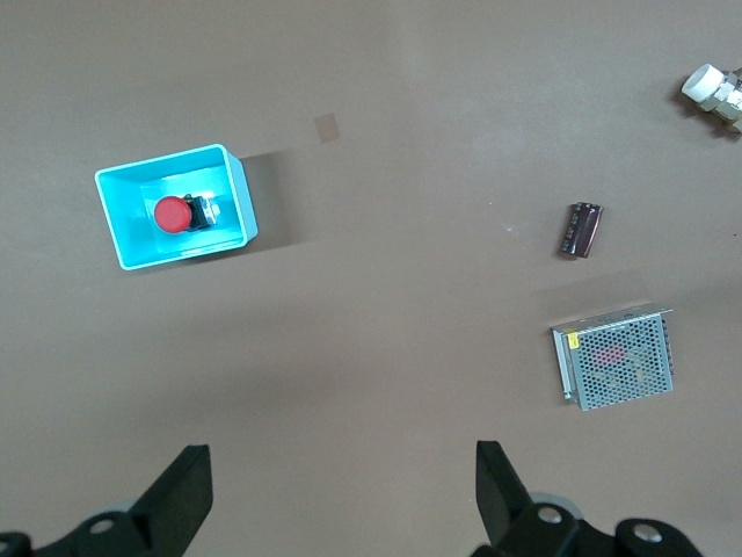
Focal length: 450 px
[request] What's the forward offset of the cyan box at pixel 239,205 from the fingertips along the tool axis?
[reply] 32.3 centimetres
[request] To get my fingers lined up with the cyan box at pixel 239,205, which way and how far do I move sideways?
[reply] left: 13.4 centimetres
